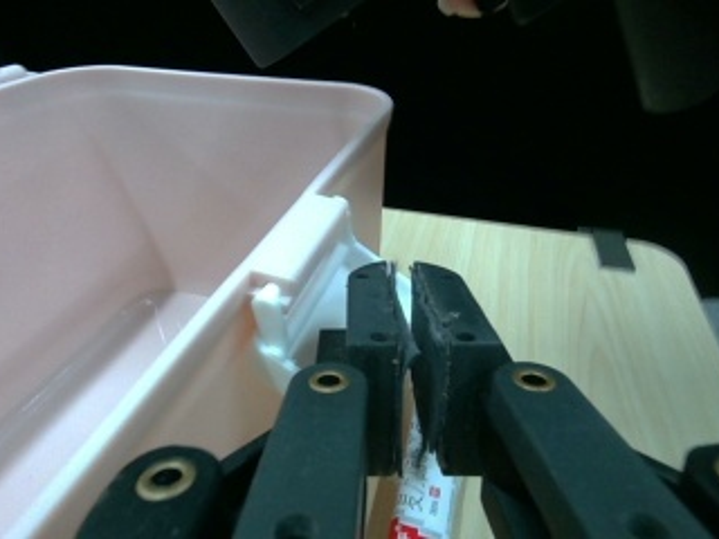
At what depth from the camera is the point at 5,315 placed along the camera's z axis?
21.3 cm

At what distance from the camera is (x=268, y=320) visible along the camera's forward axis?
3.71 inches

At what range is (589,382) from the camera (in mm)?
236

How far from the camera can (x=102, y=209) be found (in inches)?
9.82

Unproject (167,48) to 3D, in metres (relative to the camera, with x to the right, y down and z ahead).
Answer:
(-0.393, -0.453, 0.993)

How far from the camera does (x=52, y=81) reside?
211mm

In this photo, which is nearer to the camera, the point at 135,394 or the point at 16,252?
the point at 135,394

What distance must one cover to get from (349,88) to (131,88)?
0.108 m

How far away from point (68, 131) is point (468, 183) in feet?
2.321

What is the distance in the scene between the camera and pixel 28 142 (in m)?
0.208

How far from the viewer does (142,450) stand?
0.074 m

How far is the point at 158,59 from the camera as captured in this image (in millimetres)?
1016

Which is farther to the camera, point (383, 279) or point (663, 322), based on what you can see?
point (663, 322)

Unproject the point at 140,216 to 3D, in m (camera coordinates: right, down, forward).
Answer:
(-0.119, -0.029, 0.265)

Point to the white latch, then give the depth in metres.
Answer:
(320, 279), 0.094 metres

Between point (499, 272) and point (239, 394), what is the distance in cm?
24.5

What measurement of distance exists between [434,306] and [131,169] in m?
0.215

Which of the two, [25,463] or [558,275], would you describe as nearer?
[25,463]
